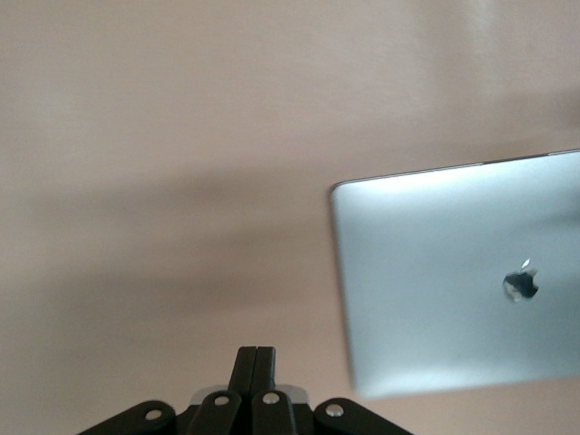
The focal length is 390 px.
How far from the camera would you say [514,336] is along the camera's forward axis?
1.168 ft

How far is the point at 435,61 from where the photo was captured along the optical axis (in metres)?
0.303

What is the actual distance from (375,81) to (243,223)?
0.520 feet

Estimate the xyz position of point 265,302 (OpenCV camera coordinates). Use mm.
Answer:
(-23, 77, 352)

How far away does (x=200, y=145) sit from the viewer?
0.318 metres

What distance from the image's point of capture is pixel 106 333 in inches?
14.17

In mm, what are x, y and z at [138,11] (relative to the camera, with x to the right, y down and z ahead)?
(-116, -158, 293)

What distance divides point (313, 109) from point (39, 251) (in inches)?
10.74

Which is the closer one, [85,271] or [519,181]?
[519,181]

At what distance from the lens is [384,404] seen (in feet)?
1.245

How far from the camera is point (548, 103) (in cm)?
31.1

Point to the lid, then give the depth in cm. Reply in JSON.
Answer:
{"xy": [438, 280], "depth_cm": 34.2}

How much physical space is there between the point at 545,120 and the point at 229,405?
330mm

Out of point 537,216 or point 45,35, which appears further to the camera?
point 537,216

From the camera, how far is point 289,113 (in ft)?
1.023

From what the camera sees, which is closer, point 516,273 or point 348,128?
point 348,128

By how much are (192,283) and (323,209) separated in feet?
0.445

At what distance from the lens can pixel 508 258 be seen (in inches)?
13.30
